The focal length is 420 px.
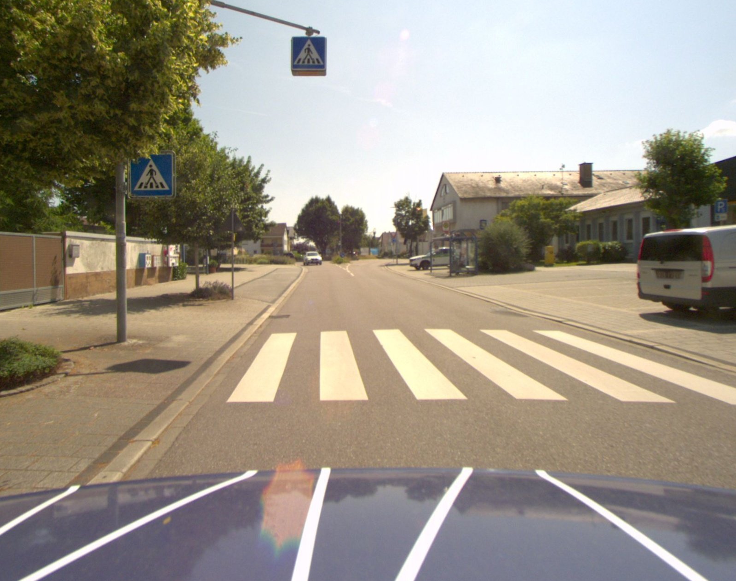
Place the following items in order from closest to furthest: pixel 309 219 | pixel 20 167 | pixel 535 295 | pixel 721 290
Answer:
pixel 20 167 < pixel 721 290 < pixel 535 295 < pixel 309 219

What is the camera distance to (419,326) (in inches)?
375

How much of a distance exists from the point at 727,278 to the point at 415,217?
39615 mm

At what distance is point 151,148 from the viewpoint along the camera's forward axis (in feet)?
11.6

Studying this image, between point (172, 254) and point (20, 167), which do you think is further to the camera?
point (172, 254)

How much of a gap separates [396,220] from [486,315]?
37.9 m

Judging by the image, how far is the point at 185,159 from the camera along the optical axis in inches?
465

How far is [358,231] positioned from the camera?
67664mm

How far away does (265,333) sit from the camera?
30.2 feet

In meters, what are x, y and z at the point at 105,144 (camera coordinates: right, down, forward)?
(-2.32, -1.28, 3.38)

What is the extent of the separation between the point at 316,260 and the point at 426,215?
44.3ft

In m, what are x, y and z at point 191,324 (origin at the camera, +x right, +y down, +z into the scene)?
(-4.28, 0.80, 9.70)

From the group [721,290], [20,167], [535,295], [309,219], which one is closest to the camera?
[20,167]

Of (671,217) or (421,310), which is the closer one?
(421,310)

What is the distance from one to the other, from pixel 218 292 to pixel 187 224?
2.62 m

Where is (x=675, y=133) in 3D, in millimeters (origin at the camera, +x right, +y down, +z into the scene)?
(10914, -5719, 15892)

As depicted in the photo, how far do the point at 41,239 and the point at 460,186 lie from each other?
1764 inches

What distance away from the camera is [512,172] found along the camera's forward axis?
5415 cm

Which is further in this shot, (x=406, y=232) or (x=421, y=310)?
(x=406, y=232)

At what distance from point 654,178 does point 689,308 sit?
9.19 metres

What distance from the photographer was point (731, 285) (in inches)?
335

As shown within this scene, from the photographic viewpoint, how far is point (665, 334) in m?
8.67

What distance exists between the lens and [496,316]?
11515mm
